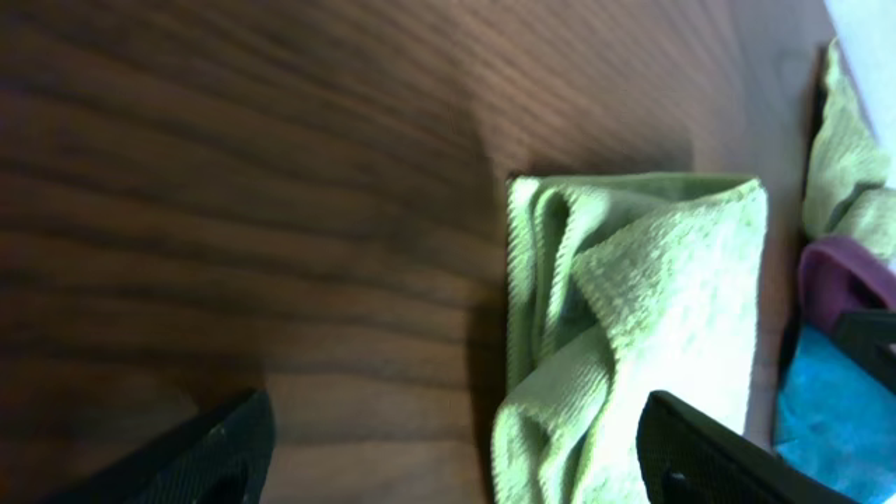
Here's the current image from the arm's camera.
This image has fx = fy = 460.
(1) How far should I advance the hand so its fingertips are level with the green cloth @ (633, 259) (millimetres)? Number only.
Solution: 49
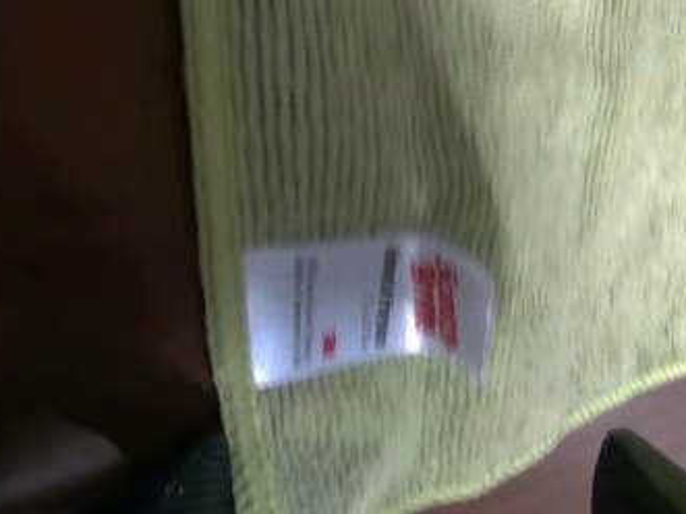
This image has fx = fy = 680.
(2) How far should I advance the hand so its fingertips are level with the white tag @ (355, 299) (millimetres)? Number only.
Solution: 17
